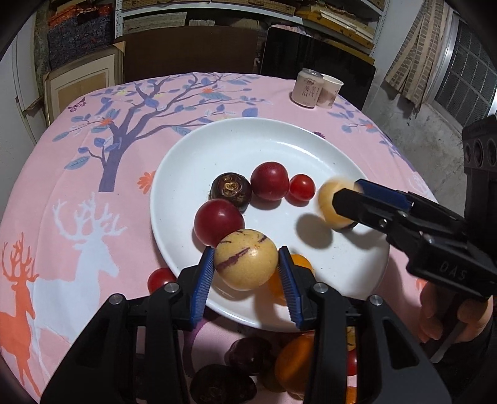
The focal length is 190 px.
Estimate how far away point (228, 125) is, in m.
0.234
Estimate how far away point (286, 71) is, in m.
1.001
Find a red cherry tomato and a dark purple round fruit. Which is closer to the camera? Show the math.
Red cherry tomato: pixel (218, 218), depth: about 13.7 cm
Dark purple round fruit: pixel (232, 187), depth: about 17.4 cm
Comparison: 13.7 < 17.4
Answer: red cherry tomato
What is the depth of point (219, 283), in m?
0.137
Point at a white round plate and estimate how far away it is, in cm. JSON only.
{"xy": [349, 261], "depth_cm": 17.3}
